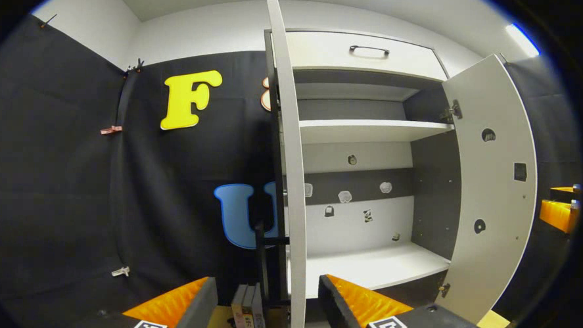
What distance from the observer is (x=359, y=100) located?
763 millimetres

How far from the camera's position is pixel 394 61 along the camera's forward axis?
472mm

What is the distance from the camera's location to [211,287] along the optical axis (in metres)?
0.120

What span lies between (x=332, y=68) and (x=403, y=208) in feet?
2.091

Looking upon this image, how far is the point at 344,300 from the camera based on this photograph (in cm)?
9.4

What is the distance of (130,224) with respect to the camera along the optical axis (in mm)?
684

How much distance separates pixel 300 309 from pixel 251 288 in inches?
22.49

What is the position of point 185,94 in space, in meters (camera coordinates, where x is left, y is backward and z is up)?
(0.472, -0.826, 0.376)

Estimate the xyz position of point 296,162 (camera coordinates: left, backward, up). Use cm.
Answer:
(-0.4, -18.2, 0.1)

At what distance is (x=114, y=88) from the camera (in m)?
0.683

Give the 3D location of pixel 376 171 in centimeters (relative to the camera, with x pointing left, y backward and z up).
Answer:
(-32.2, -75.2, -2.5)

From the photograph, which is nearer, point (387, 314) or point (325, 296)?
point (387, 314)

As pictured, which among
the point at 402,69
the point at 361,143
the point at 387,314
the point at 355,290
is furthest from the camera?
the point at 361,143

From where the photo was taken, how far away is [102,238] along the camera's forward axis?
0.533 meters

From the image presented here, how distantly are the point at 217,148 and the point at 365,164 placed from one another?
587 mm

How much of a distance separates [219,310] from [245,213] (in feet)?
1.860

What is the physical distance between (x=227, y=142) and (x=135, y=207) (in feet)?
1.717

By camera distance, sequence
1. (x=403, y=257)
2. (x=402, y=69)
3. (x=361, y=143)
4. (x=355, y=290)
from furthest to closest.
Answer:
(x=361, y=143) > (x=403, y=257) > (x=402, y=69) > (x=355, y=290)

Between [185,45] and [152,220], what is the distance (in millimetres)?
1059

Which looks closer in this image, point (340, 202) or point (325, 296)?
point (325, 296)

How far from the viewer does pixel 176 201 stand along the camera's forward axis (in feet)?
2.536

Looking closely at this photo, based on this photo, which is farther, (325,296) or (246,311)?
(246,311)

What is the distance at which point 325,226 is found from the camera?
0.738m
